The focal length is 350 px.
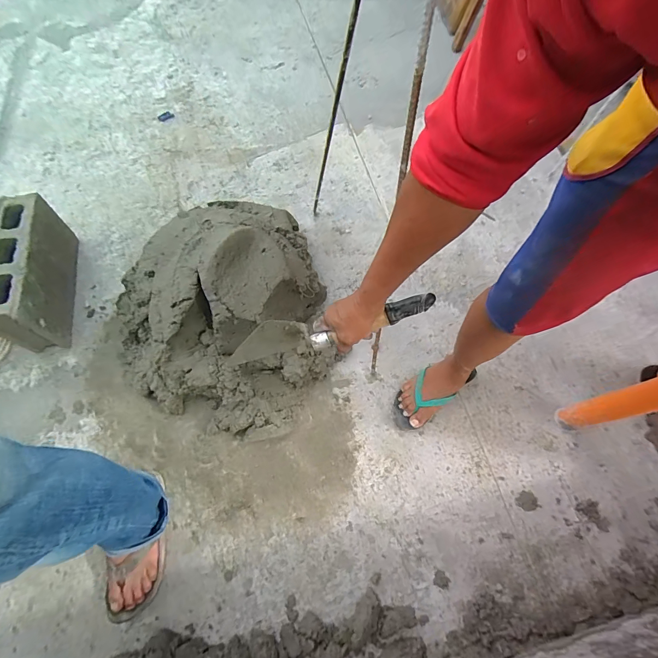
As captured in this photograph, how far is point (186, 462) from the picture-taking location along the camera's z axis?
0.86 meters

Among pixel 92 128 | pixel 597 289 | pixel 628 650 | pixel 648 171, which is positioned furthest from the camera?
pixel 92 128

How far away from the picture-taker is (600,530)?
31.62 inches

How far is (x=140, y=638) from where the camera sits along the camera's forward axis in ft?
2.37

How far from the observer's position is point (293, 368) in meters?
0.90

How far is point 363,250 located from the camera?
114.3 cm

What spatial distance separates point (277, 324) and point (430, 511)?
22.94 inches

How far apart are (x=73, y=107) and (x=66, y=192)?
0.63 m

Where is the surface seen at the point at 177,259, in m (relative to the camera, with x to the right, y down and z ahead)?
(-0.370, -0.169, 0.848)

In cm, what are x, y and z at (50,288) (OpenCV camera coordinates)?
(-77.5, -11.2, 96.7)

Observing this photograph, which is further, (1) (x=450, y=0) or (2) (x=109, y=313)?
(2) (x=109, y=313)

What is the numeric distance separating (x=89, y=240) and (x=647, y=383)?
1606mm

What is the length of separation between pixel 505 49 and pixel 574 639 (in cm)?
98.4

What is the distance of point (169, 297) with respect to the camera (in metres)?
0.83

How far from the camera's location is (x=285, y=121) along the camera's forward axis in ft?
4.73

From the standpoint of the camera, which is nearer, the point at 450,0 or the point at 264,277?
the point at 450,0

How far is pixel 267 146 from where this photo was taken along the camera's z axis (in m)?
1.38

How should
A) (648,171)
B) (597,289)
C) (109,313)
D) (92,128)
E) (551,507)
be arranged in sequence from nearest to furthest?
(648,171)
(597,289)
(551,507)
(109,313)
(92,128)

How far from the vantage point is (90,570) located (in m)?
0.77

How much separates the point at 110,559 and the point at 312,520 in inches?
16.73

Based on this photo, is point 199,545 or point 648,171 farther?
point 199,545

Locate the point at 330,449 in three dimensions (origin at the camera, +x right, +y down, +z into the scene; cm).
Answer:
(0.3, 30.2, 87.0)

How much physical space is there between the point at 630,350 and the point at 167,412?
132.2cm
